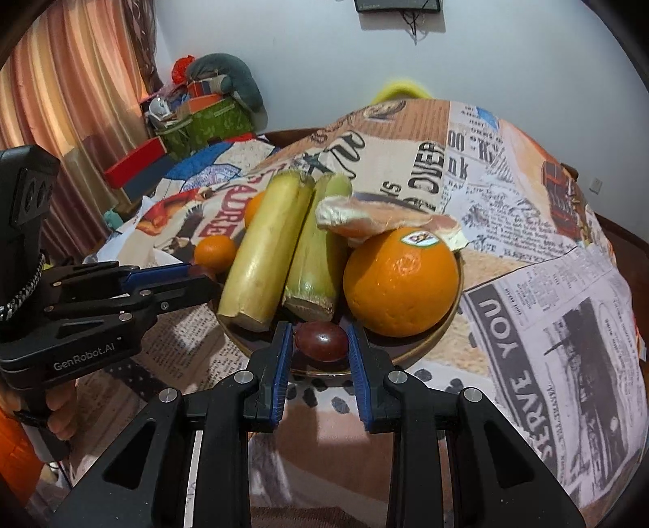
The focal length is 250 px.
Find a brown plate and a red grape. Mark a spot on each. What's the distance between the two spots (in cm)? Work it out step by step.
Brown plate: pixel (418, 349), depth ≈ 12.5 cm
Red grape: pixel (321, 340), depth ≈ 11.5 cm
Difference in the image plane ≈ 5.4 cm
Depth difference = 12.5 - 11.5 = 1.0 cm
Total distance = √(difference in the image plane² + depth difference²) = √(5.4² + 1.0²) = 5.5 cm
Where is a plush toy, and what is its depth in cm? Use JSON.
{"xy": [242, 76], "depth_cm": 113.0}
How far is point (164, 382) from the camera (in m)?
0.147
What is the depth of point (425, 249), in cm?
11.5
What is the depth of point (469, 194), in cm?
25.9
